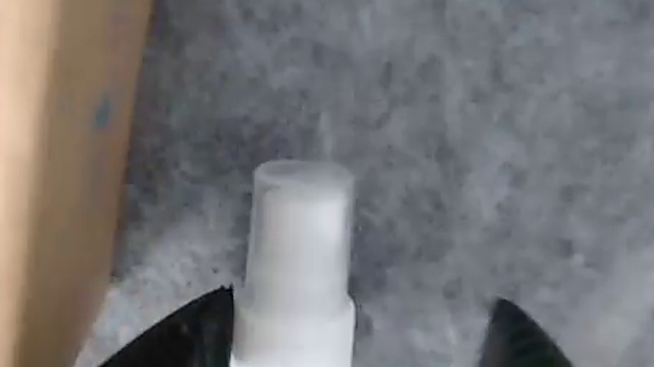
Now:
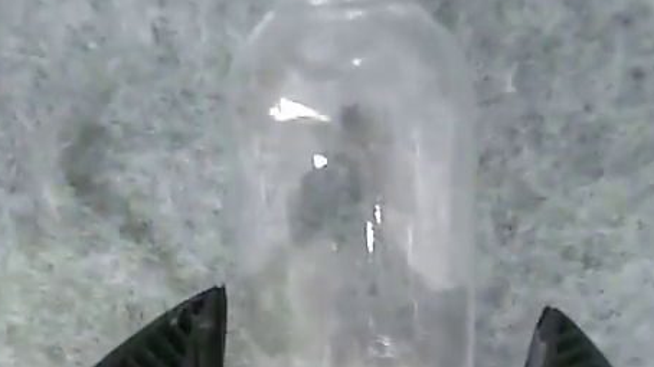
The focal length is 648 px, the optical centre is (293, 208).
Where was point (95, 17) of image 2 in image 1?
[441, 172]
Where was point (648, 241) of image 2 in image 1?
out of view
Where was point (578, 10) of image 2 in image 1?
out of view
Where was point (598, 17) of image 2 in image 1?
out of view
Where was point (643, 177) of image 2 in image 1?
out of view
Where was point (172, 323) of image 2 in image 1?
on the gripper
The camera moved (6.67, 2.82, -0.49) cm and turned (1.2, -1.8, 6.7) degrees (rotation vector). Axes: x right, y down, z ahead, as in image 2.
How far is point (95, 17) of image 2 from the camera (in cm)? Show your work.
In image 1: (441, 172)
Lens distortion: small
With the camera's turn undone = (441, 172) rotated by (-1.2, 1.8, -6.7) degrees = (458, 167)
Parallax in x = 458 - 95 = 363 px
Pixels from centre = 458 - 293 = 165 px
Depth = (focal length * move right - pixels from centre * move ahead) / parallax = (648 * 6.67 - 165 * (-0.49)) / 363 = (4322.16 - (-80.85)) / 363 = 4403.01 / 363 = 12.1 cm
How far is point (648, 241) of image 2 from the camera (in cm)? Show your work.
In image 1: out of view, so can't triangulate
Depth by eye: about 13.8 cm
